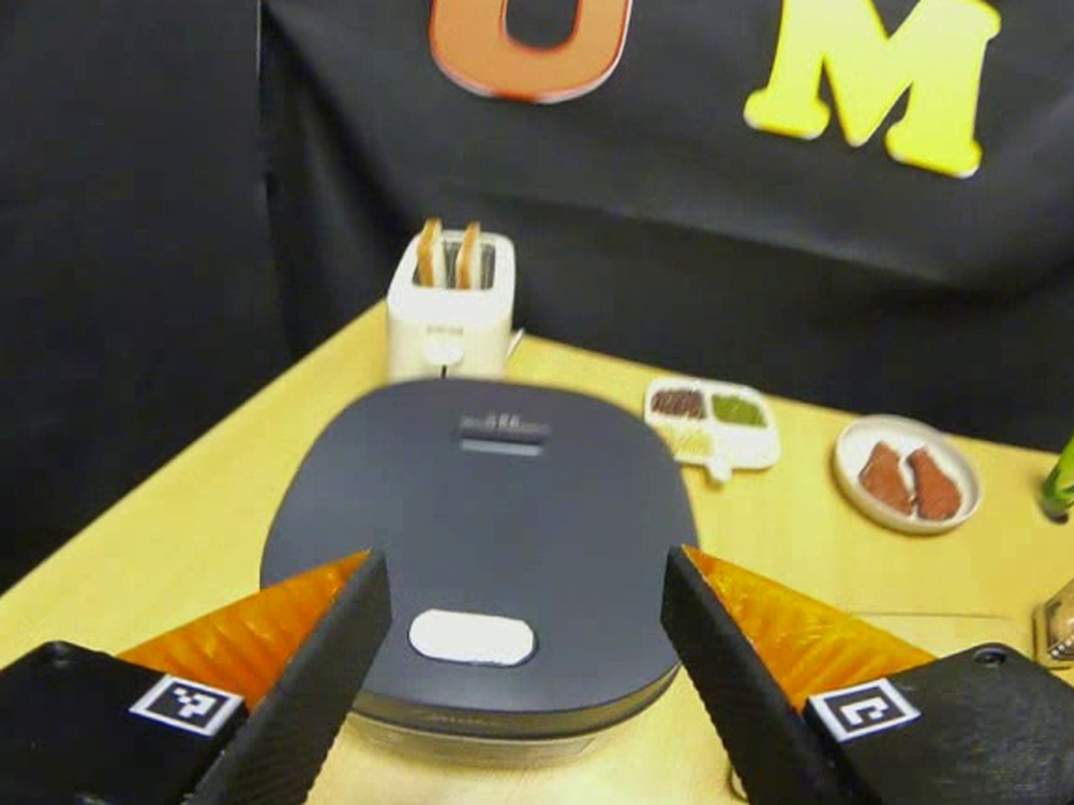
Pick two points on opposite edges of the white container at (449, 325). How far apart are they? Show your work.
Actual size ≈ 11.6 cm
Edge pixels: (387, 307), (512, 307)
Size in the image = 512 − 387 = 125 px
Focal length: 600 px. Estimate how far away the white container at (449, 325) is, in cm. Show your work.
Distance = focal length × actual size ÷ size in the image = 600 × 11.6 ÷ 125 = 55.7 cm
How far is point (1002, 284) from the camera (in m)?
0.672
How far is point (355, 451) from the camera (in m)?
0.282
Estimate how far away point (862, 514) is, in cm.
51.8
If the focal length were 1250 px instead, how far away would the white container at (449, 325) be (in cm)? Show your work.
Distance = focal length × actual size ÷ size in the image = 1250 × 11.6 ÷ 125 = 116.0 cm
